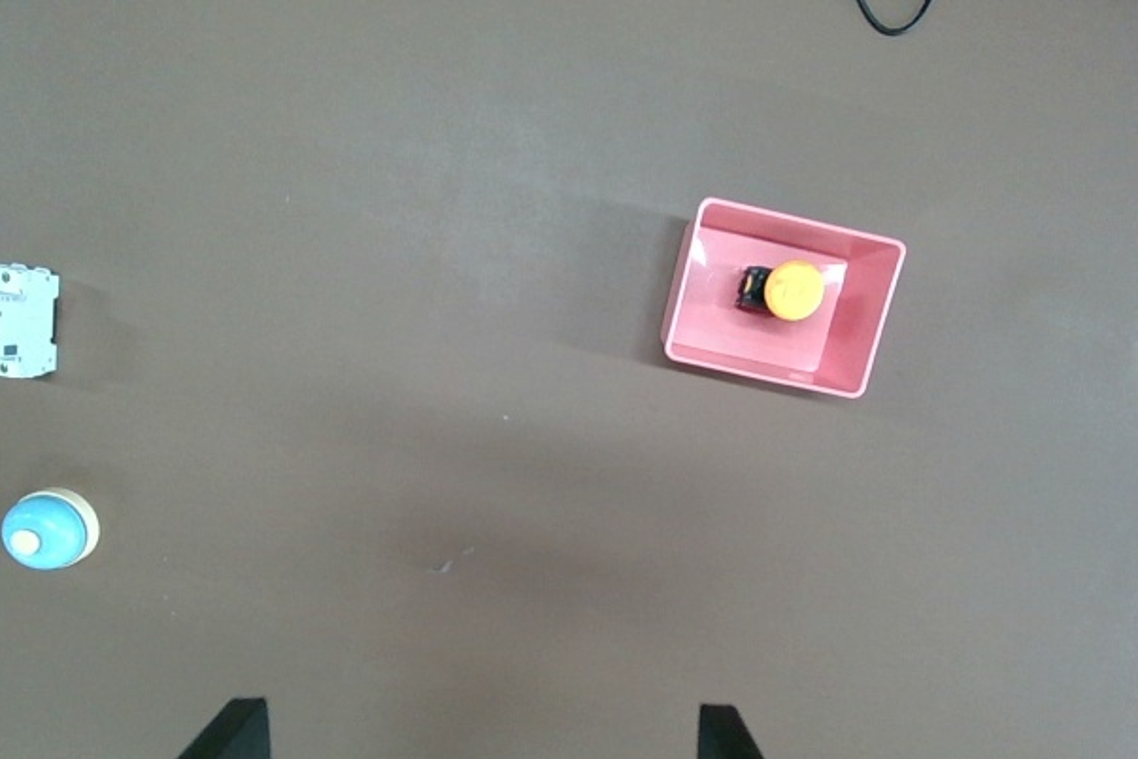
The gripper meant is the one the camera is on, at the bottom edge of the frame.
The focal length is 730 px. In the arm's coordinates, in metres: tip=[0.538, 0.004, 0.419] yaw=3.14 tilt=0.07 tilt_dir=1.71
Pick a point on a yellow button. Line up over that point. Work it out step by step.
Yellow button: at (795, 282)
Spot straight below the gripper: (514, 432)
Gap right in the picture ≈ 0.185 m
Gap up in the picture ≈ 0.110 m
Picture right, in the arm's axes = (cos(yaw), sin(yaw)) = (cos(3.14), sin(3.14)) = (-1.000, 0.002)
Picture up, in the arm's axes = (-sin(yaw), cos(yaw)) = (-0.002, -1.000)
Move = gap right * picture right + gap up * picture up = 0.185 * (-1.000, 0.002) + 0.110 * (-0.002, -1.000) = (-0.185, -0.110) m
Goal = tip + move = (0.538, 0.004) + (-0.185, -0.110) = (0.353, -0.106) m
Length of the move = sqrt((-0.185)^2 + (-0.110)^2) = 0.215 m
Already lined up (within 0.02 m)? 0.215 >= 0.02, so no
